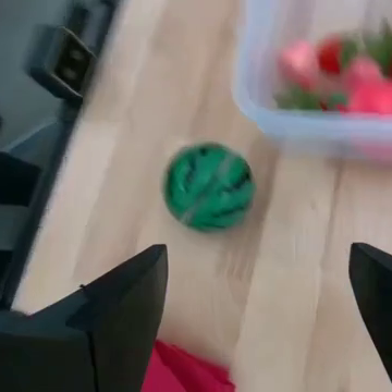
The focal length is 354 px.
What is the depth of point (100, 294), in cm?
7.1
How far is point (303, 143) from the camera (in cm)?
26.8
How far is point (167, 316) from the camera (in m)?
0.256
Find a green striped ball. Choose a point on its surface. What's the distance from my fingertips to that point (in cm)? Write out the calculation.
Where the fingertips would meet: at (257, 257), depth ≈ 10.9 cm
Green striped ball: at (208, 187), depth ≈ 21.3 cm
Ahead = object depth - fingertip depth = 21.3 - 10.9 = 10.4 cm
Right of the fingertips ≈ -2.0 cm
Down from the fingertips ≈ -2.4 cm
Total distance = sqrt(ahead^2 + right^2 + down^2) = sqrt(10.4^2 + (-2.0)^2 + (-2.4)^2) = 10.9 cm
